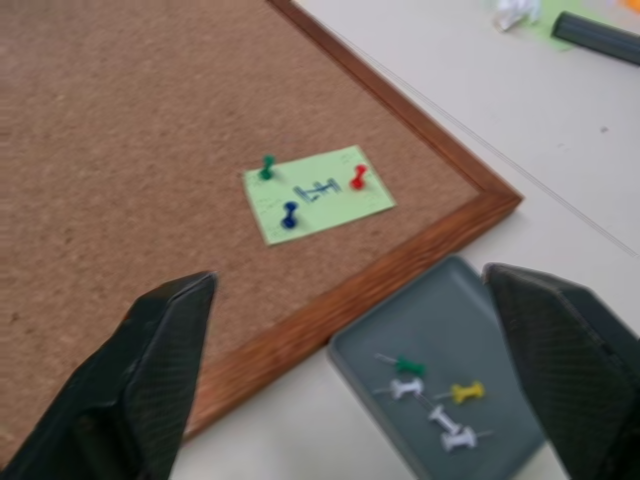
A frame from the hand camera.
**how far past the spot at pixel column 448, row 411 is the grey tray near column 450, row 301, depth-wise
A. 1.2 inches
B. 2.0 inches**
A.

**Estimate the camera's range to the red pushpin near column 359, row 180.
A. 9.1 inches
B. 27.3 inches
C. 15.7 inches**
A.

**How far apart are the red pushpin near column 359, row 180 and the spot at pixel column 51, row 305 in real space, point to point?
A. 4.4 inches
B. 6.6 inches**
B.

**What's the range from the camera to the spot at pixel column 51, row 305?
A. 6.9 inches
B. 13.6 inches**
A.

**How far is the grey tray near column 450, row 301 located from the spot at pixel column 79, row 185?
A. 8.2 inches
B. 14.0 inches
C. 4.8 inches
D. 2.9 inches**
A.

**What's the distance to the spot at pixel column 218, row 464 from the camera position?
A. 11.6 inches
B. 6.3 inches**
B.

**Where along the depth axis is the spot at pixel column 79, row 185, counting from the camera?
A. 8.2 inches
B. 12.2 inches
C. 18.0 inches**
A.

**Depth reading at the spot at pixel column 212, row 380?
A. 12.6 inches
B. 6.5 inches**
B.

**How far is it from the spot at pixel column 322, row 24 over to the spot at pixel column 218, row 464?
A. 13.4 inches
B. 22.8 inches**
A.

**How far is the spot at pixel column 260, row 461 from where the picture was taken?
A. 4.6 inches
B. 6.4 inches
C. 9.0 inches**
B.

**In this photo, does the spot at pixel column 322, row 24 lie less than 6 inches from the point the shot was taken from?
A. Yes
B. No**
B.

